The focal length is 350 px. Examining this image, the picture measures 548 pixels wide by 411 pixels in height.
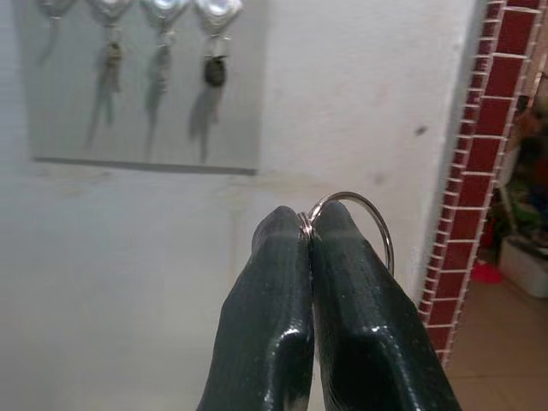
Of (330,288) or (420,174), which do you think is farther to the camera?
(420,174)

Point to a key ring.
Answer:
[363, 225]

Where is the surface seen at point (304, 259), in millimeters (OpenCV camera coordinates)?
(7, 12, 73)

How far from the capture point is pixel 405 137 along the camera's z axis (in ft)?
1.629

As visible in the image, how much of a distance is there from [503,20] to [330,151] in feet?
0.875

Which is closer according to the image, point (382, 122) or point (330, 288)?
point (330, 288)

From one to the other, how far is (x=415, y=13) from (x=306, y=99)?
0.585 feet

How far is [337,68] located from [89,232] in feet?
1.353

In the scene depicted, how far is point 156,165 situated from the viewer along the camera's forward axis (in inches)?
18.48

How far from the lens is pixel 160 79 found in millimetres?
430

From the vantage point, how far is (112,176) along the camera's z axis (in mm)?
471

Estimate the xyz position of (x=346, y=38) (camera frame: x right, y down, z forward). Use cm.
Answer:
(9.5, -21.3, 44.9)

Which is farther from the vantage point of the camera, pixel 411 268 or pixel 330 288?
pixel 411 268

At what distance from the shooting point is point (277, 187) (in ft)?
1.637

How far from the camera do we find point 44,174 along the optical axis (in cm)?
46.4

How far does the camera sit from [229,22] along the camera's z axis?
0.417m

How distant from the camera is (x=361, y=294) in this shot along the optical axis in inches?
2.41

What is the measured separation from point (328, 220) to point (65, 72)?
458 mm
